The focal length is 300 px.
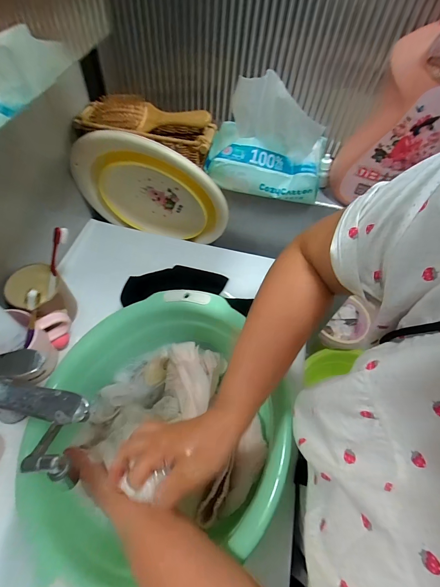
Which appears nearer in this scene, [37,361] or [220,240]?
[37,361]

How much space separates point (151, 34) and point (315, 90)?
282 millimetres

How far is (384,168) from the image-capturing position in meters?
0.459

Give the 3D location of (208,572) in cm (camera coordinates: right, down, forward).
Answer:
(-0.9, 22.4, 24.0)

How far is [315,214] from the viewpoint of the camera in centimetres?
56.6

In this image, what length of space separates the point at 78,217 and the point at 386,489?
27.17 inches

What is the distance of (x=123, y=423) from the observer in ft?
1.310

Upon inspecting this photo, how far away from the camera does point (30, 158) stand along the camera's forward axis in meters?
0.537

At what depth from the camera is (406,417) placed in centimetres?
20.4

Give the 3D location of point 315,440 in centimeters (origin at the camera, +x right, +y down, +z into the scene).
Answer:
(8.7, 13.5, 27.6)

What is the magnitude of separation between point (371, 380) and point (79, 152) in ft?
1.757

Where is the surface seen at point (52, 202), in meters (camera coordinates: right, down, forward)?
(-0.348, -0.189, 0.624)

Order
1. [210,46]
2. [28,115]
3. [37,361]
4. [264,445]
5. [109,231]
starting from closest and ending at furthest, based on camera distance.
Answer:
1. [37,361]
2. [264,445]
3. [28,115]
4. [210,46]
5. [109,231]

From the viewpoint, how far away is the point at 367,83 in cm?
48.3

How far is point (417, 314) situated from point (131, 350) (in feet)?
1.476

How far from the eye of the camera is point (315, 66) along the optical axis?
455mm

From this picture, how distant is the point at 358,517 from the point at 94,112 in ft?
2.162

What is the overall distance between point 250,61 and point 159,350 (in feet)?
2.085

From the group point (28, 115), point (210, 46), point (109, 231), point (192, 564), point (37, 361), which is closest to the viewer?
point (192, 564)

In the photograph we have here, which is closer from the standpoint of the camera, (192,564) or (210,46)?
(192,564)

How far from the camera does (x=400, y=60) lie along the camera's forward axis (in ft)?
1.259

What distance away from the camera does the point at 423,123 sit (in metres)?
0.402

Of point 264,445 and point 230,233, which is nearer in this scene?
point 264,445
